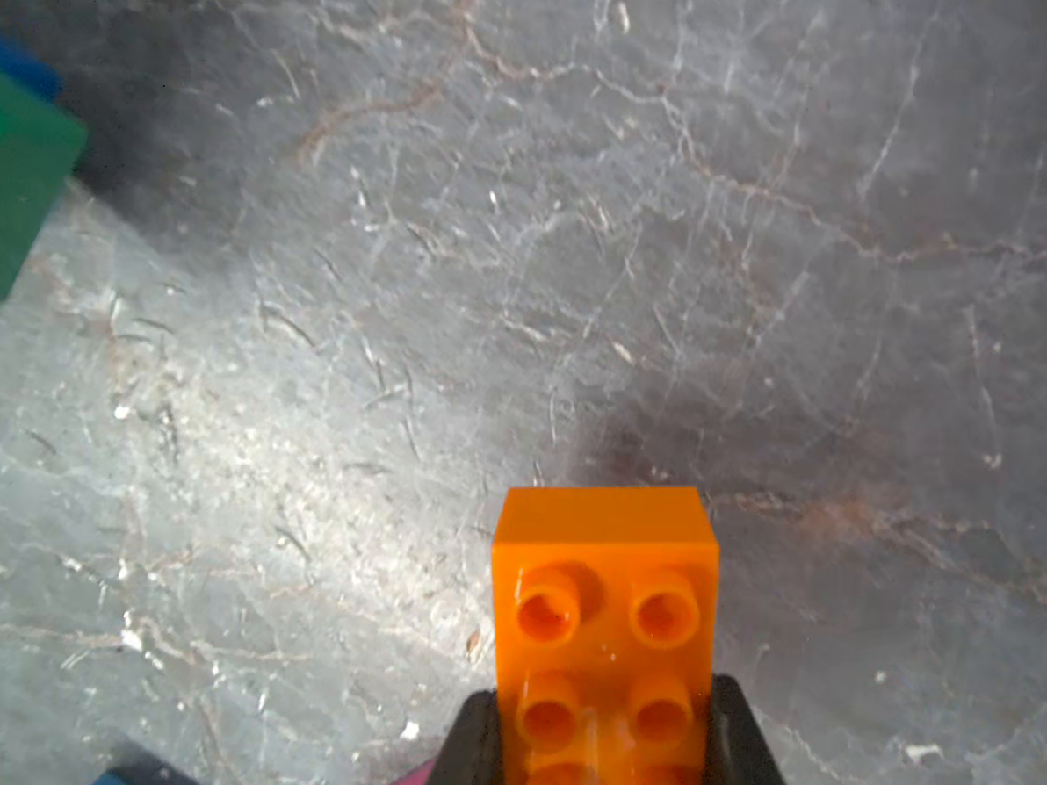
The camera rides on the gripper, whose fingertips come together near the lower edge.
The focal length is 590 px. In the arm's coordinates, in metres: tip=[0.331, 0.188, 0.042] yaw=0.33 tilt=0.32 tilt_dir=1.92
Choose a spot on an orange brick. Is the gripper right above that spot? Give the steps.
Orange brick: at (602, 587)
Where the gripper would land: (591, 741)
Error right in the image ≈ 0.001 m
Error up in the image ≈ 0.028 m
Image right, in the arm's axes = (cos(yaw), sin(yaw)) = (cos(0.33), sin(0.33)) = (0.946, 0.324)
Image up, in the arm's axes = (-sin(yaw), cos(yaw)) = (-0.324, 0.946)
Move = error right × image right + error up × image up = 0.001 × (0.946, 0.324) + 0.028 × (-0.324, 0.946) = (-0.008, 0.027) m
New position = tip + move = (0.331, 0.188) + (-0.008, 0.027) = (0.323, 0.215) m
Distance to move = √((-0.008)² + 0.027²) = 0.028 m
Lined up (within 0.02 m)? 0.028 ≥ 0.02, so no
